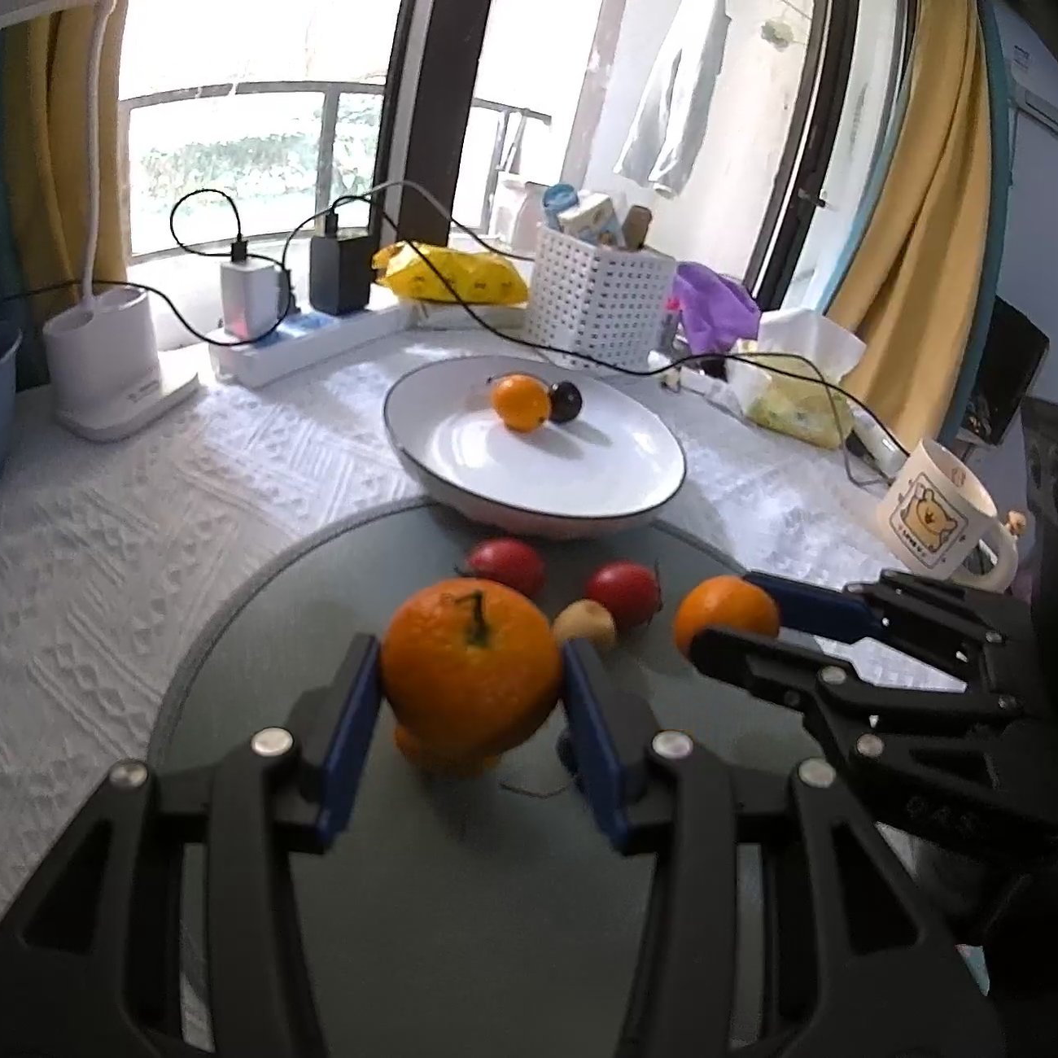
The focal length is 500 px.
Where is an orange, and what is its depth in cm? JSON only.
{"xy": [469, 652], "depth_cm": 10.3}
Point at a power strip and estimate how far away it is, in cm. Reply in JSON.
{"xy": [306, 339], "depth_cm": 34.6}
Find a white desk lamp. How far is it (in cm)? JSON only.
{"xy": [111, 383], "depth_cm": 27.4}
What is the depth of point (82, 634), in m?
0.167
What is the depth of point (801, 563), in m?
0.268
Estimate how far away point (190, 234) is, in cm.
143.8
